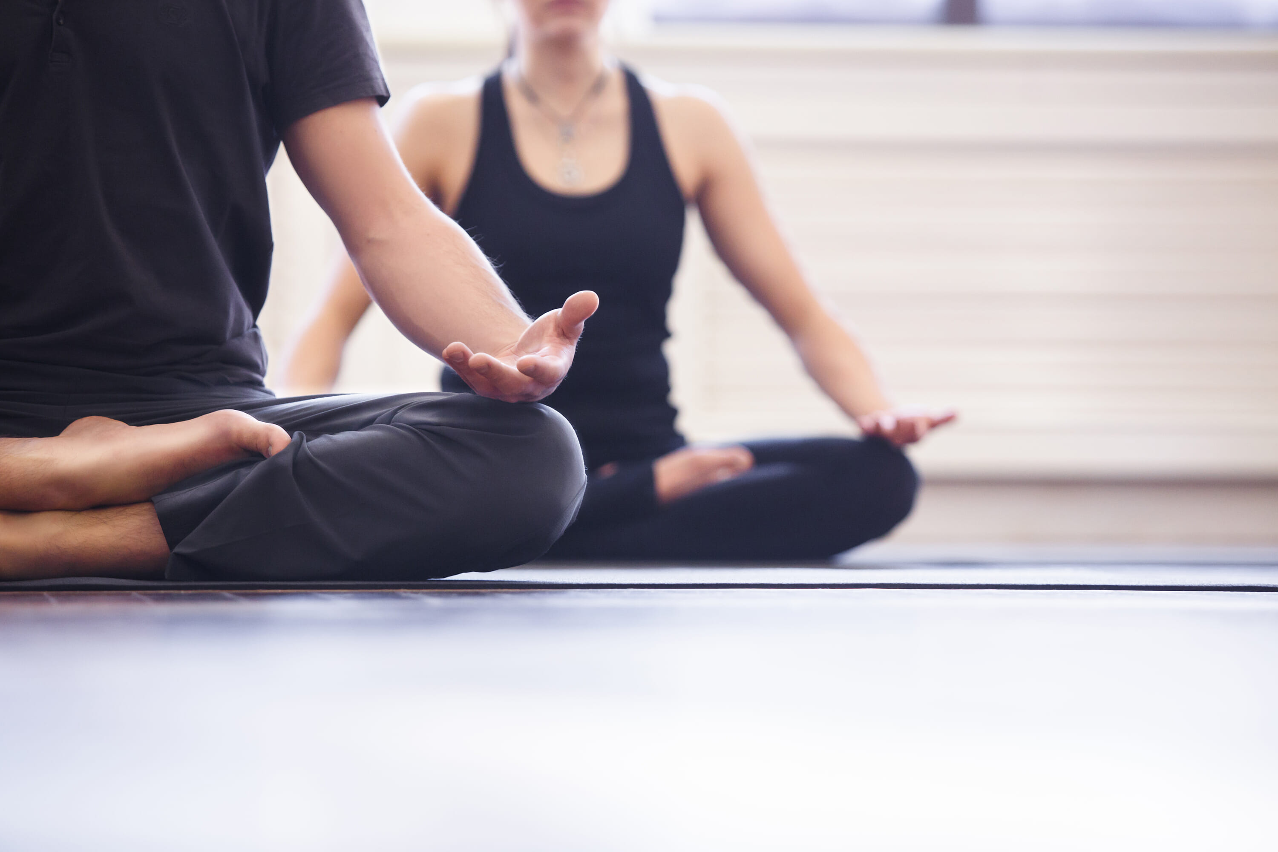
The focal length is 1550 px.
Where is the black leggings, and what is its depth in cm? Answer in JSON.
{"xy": [758, 507], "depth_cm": 184.3}
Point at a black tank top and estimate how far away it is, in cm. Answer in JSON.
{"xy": [596, 261], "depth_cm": 187.7}
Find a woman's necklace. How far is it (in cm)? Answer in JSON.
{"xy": [565, 123], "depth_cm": 197.8}
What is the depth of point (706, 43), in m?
2.620
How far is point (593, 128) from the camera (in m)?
1.973
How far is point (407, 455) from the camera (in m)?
1.345
